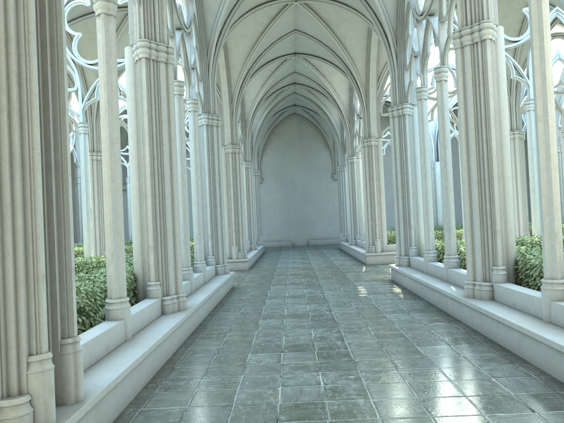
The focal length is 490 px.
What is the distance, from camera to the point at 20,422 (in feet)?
9.25

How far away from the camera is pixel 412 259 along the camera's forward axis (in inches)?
424

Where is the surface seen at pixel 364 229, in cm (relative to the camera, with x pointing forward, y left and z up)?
(1891, -321, -69)

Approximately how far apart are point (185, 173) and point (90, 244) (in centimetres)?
436

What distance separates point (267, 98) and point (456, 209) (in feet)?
45.1

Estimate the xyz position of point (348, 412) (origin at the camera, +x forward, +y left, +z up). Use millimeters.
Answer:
(3862, -529, -1592)

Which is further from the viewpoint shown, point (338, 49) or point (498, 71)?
point (338, 49)

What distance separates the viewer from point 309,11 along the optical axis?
14.2m

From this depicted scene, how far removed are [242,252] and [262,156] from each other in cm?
1365

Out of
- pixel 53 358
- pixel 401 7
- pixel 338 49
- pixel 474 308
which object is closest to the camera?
pixel 53 358

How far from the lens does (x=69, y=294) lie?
3396 mm

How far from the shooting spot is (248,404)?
4.14m

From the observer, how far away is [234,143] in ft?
52.5

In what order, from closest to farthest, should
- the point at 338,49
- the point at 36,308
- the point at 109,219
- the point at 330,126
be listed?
the point at 36,308 < the point at 109,219 < the point at 338,49 < the point at 330,126

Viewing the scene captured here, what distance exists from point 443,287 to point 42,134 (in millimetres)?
6333

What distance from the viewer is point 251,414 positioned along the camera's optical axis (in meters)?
3.92

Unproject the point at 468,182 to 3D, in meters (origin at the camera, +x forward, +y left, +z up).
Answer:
(6.75, -2.58, 0.41)

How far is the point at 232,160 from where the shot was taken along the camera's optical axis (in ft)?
52.0

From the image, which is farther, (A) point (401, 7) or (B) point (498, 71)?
(A) point (401, 7)

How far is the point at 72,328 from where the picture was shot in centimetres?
340

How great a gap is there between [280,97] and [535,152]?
1370 cm

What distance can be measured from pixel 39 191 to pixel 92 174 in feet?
45.3
